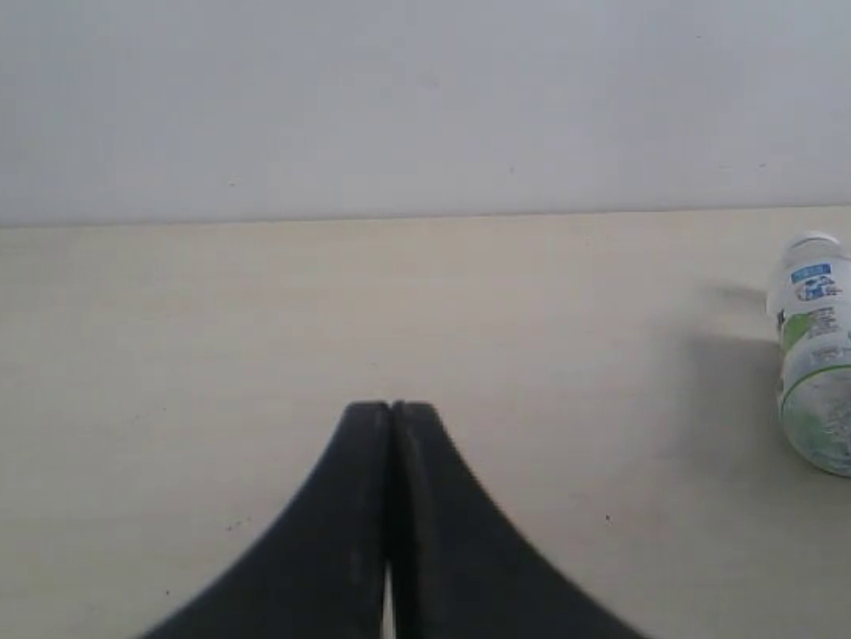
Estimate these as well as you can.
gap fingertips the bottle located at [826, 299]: 446 millimeters.
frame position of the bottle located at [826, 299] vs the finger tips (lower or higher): Higher.
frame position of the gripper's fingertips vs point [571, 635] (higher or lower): Higher.
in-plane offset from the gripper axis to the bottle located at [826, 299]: Right: 265 millimeters, down: 122 millimeters.
